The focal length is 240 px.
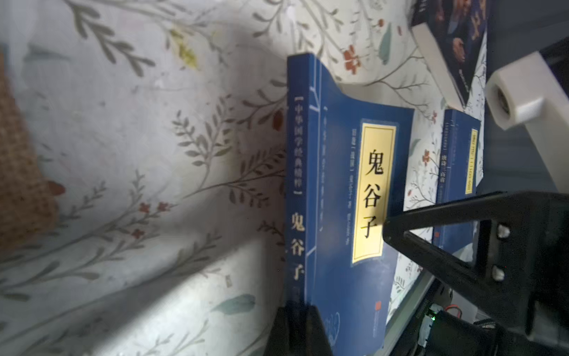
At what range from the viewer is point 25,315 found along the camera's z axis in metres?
0.079

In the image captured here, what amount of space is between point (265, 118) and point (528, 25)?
0.476m

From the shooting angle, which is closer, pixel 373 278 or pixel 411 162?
pixel 373 278

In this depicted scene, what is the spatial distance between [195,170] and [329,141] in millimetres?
63

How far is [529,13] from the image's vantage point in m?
0.342

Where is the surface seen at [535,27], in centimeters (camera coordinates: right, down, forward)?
(37.7, -21.1, 34.1)

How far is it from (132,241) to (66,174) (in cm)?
3.1

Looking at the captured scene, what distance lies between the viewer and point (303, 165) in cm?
7.9

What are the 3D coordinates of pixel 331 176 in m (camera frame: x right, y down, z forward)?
(0.023, 0.000, 0.115)

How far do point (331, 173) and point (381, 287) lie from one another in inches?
4.05

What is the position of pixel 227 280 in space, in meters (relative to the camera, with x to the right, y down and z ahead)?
(-0.029, 0.051, 0.123)

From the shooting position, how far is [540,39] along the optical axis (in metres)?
0.342

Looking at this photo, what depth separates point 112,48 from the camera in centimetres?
8.7

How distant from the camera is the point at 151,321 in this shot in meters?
0.103

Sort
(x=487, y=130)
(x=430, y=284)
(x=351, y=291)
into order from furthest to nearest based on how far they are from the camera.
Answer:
(x=487, y=130) → (x=430, y=284) → (x=351, y=291)

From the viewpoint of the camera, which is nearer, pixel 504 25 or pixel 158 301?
pixel 158 301

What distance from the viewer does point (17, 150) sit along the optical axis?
2.85 inches

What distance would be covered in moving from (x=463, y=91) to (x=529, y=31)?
208mm

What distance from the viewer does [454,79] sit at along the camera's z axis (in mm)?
251

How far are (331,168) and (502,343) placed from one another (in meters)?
0.292

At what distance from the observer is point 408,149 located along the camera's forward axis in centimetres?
16.6

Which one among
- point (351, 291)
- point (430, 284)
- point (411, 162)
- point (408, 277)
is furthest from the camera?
point (430, 284)

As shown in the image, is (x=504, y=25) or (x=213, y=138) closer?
(x=213, y=138)
